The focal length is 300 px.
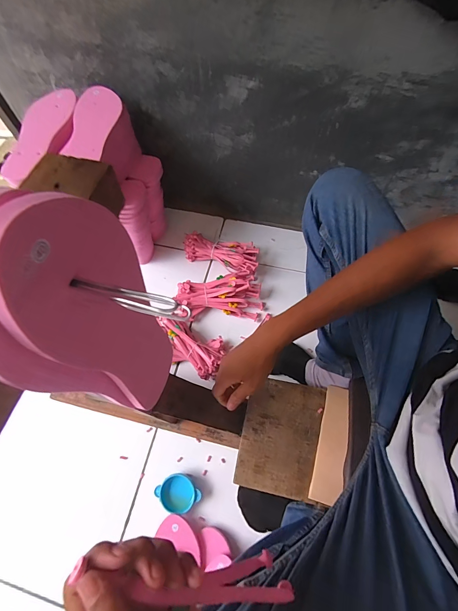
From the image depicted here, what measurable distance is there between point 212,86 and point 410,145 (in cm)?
40.4

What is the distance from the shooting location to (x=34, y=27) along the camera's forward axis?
1.830ft

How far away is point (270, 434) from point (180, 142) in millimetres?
671

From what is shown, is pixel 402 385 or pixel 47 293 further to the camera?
pixel 402 385

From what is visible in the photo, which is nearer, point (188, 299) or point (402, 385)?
point (402, 385)

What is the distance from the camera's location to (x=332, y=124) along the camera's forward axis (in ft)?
1.89

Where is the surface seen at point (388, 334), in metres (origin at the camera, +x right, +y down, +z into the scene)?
(0.237, 0.043, 0.449)

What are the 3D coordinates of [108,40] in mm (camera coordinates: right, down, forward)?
(-229, -502, 551)

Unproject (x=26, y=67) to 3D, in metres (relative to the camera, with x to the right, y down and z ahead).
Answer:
(-0.442, -0.521, 0.637)

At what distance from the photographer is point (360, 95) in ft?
1.71

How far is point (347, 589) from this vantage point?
1.010ft

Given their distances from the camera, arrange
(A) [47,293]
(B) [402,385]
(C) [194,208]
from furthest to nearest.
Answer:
(C) [194,208]
(B) [402,385]
(A) [47,293]

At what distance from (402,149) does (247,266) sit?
40.1cm

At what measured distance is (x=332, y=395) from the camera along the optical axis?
0.58m

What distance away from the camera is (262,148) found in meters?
0.67

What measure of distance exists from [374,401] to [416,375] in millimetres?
73

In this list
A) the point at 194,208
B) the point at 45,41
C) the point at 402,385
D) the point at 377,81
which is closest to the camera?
the point at 402,385

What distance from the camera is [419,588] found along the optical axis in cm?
32.1

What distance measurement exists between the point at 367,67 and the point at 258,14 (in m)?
0.20

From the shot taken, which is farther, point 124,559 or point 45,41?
point 45,41

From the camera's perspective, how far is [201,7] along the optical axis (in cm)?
47.1

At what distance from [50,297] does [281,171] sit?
67.9 cm

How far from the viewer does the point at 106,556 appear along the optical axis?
192 millimetres
